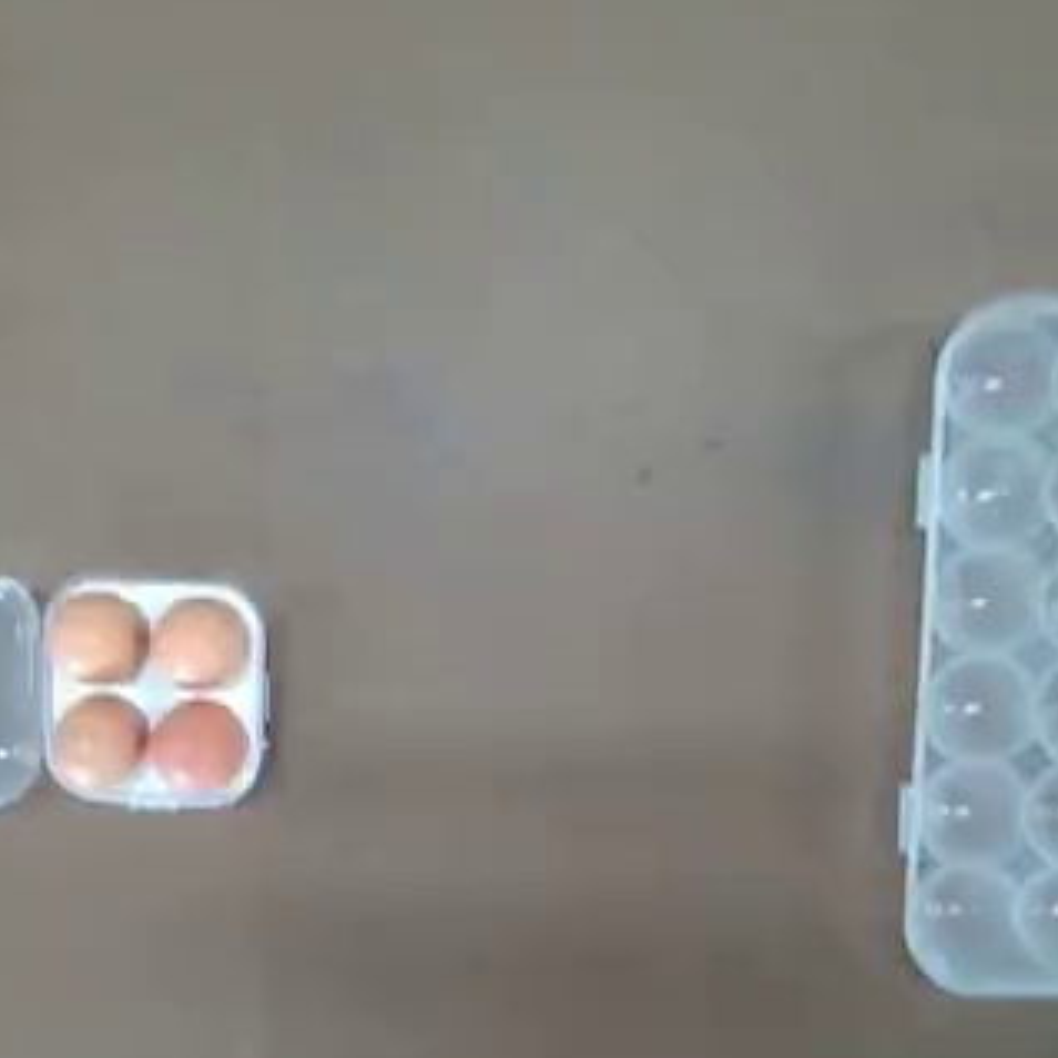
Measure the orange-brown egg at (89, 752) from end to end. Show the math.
Real size ≈ 4.5 cm
Endpoints: (64, 779), (134, 708)
Apparent size = √((134 − 64)² + (779 − 708)²) = 100 px
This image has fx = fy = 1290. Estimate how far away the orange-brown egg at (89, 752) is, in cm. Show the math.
Distance from the camera = focal length × real size ÷ apparent size = 1290 × 4.5 ÷ 100 = 58.0 cm
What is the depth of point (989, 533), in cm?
56.3
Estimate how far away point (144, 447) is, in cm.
60.5
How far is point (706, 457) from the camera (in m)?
0.59
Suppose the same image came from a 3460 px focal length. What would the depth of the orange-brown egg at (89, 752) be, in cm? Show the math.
Distance from the camera = focal length × real size ÷ apparent size = 3460 × 4.5 ÷ 100 = 155.7 cm
